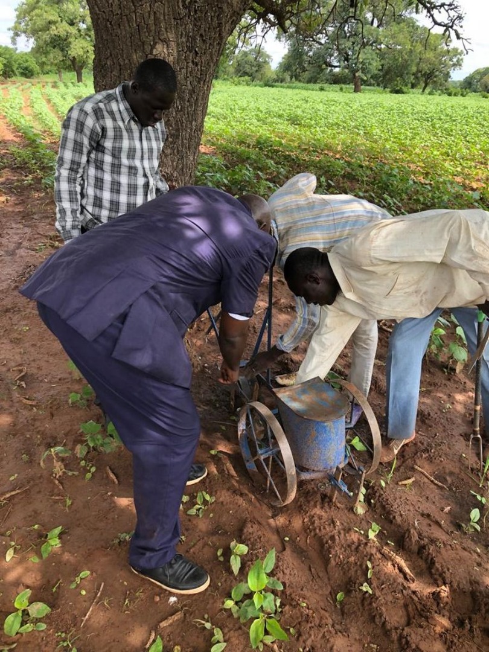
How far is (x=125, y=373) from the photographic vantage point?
172 centimetres

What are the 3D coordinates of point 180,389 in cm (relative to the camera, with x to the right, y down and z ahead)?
(-25, 25, 183)

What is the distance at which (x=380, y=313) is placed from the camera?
260 centimetres

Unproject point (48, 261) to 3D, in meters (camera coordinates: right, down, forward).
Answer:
(-0.76, -0.25, 1.82)

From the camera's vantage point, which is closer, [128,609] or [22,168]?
[128,609]

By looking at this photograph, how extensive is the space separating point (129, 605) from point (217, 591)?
41cm

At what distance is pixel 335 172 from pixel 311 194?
6.33 meters

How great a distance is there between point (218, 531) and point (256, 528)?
0.21 metres

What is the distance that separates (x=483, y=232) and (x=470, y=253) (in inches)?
4.1

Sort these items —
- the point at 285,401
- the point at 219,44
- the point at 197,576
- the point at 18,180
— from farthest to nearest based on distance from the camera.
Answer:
1. the point at 18,180
2. the point at 219,44
3. the point at 285,401
4. the point at 197,576

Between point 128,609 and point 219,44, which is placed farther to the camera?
point 219,44

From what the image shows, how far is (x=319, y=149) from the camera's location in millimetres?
11516

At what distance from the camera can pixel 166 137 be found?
133 inches

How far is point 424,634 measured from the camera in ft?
7.00

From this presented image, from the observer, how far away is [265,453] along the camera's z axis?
2699mm

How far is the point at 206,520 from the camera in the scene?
2.59 m

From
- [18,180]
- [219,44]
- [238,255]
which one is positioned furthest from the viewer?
[18,180]

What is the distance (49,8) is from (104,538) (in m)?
61.7

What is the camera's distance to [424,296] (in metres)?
2.57

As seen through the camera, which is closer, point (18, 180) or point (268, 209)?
point (268, 209)

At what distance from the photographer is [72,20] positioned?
164ft

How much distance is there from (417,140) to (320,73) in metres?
48.6

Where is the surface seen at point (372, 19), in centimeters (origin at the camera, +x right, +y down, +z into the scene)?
(177, -424, 646)
